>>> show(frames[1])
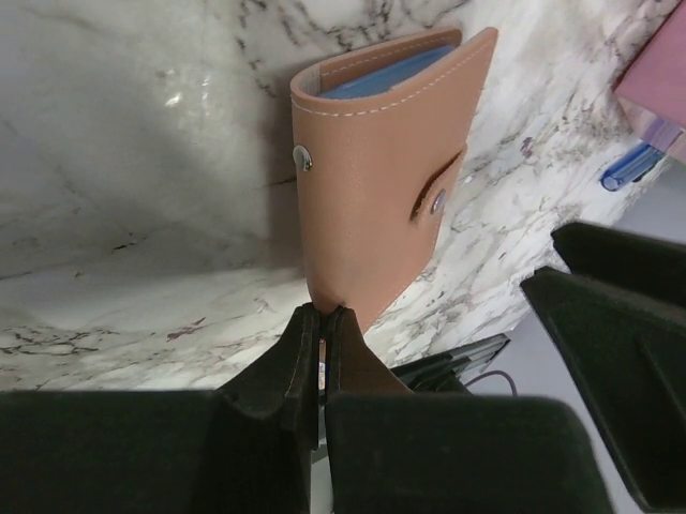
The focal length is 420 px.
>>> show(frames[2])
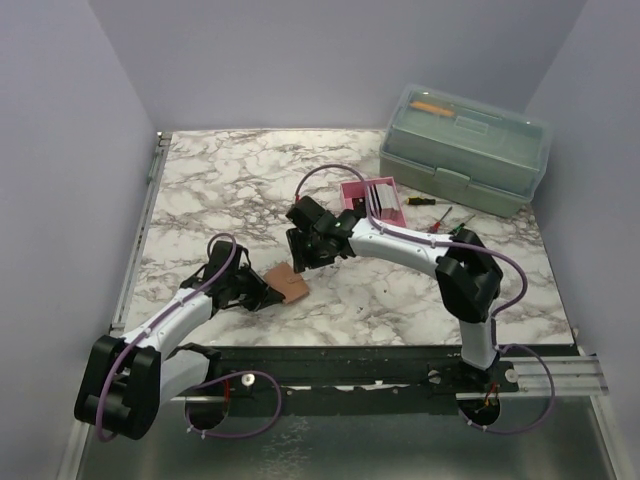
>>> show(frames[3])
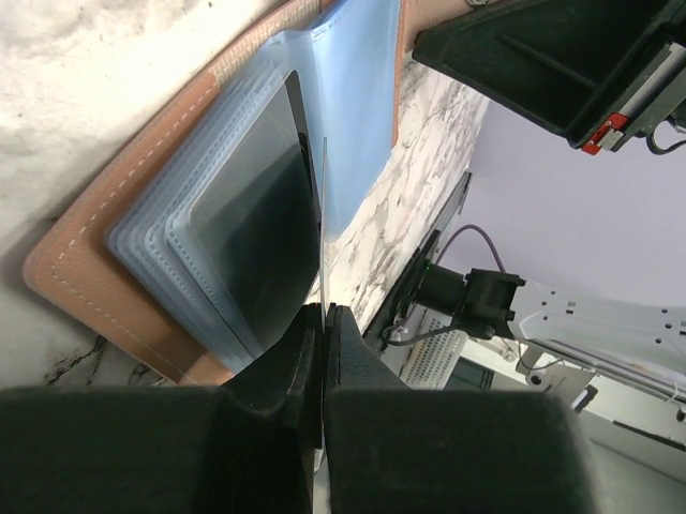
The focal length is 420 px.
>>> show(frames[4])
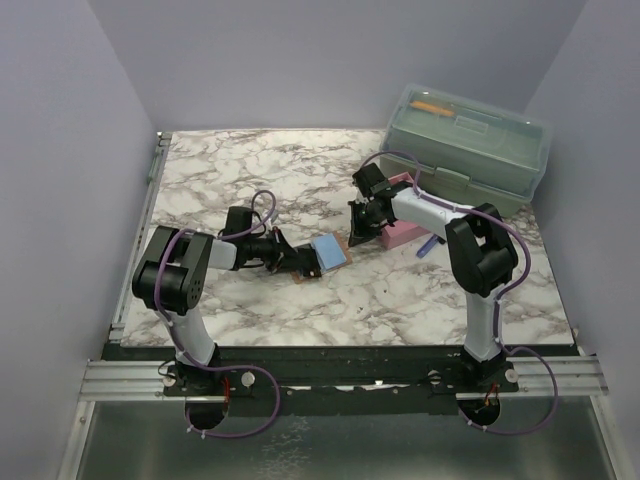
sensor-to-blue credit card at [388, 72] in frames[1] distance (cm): 11.5
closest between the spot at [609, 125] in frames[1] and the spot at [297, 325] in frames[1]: spot at [297, 325] in frames[1]
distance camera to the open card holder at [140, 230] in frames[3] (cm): 8.1
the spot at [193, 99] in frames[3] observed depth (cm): 9.3
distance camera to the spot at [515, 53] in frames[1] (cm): 16.6
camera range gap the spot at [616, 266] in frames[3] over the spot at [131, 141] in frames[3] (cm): 68.5
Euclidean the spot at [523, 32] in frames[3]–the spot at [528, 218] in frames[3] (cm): 67.4
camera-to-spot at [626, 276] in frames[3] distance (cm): 77.2
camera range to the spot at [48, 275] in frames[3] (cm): 7.3
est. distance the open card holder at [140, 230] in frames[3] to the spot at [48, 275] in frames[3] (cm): 1.7
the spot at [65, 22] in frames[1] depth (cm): 7.2
